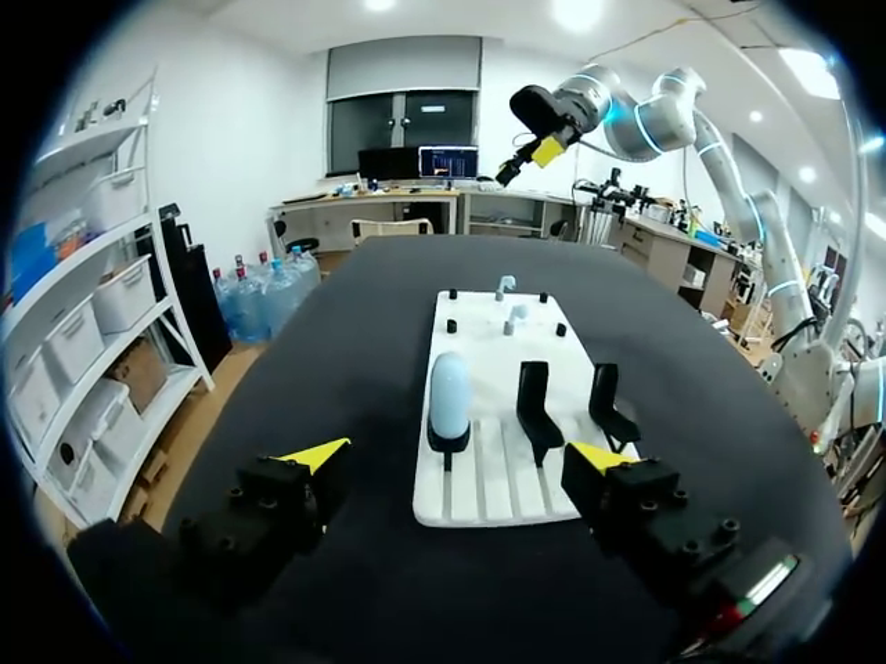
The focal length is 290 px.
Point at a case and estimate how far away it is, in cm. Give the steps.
Pixel: (450, 394)
Edges: (447, 440), (452, 353)
Size in pixels = √((452 - 447)² + (440 - 353)²) = 87 px
True size ≈ 5.1 cm
Distance from the camera = focal length × true size / size in pixels = 290 × 5.1 / 87 = 17.0 cm
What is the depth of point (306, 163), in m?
2.367
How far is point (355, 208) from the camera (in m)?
2.634
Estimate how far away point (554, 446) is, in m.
0.159
